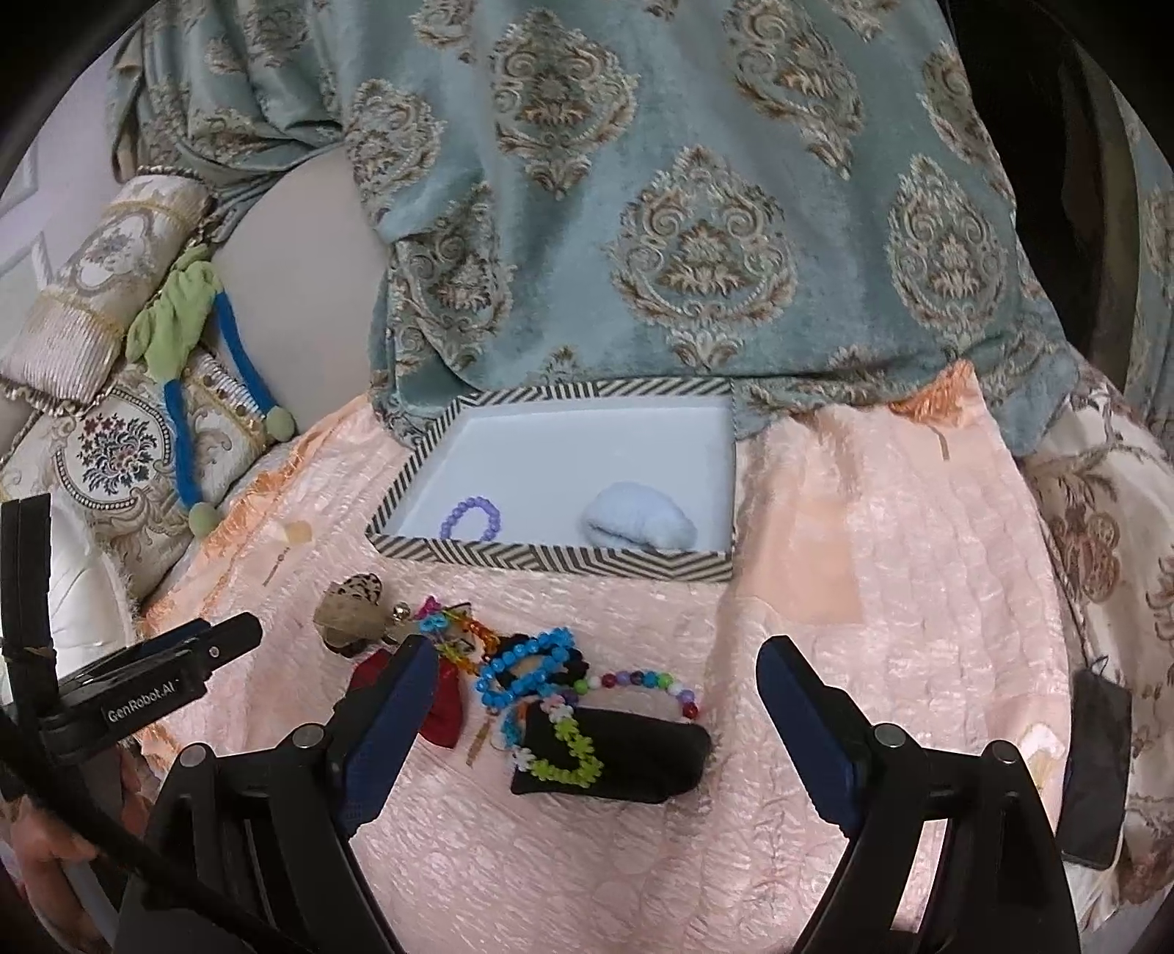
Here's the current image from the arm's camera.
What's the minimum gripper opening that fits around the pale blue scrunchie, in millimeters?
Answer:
51
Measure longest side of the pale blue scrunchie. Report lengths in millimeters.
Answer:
84
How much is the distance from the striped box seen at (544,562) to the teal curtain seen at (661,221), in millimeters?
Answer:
384
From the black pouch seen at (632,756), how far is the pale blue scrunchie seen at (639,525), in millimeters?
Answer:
168
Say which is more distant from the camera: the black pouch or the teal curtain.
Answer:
teal curtain
